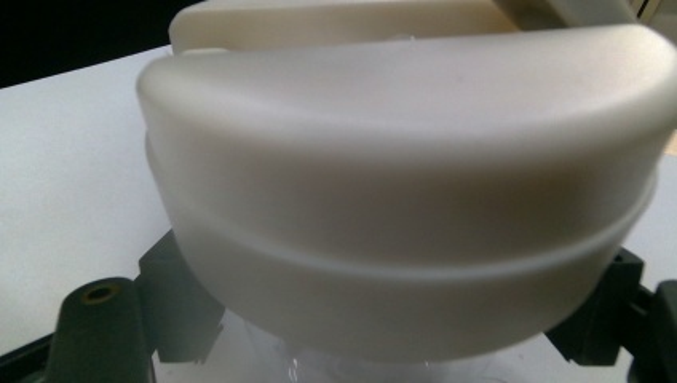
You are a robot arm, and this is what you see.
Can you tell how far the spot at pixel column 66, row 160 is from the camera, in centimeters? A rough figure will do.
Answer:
The depth is 23 centimeters.
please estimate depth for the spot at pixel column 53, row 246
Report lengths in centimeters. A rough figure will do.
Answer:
About 17 centimeters.
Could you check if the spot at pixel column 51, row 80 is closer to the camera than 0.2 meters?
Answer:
no
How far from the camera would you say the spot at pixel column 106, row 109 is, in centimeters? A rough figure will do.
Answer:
About 29 centimeters from the camera.
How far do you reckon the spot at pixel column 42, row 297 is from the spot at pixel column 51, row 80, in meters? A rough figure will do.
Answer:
Around 0.30 meters, point to point.
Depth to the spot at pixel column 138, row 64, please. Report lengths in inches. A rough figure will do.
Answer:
Depth: 15 inches.
